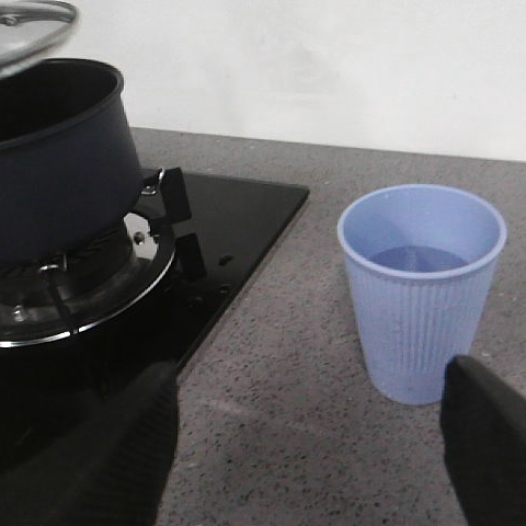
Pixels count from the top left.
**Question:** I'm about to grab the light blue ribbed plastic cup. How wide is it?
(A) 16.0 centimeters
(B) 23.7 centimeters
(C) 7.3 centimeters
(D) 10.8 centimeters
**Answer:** (C) 7.3 centimeters

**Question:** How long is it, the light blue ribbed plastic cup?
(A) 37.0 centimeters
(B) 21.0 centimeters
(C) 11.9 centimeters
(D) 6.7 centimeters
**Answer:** (C) 11.9 centimeters

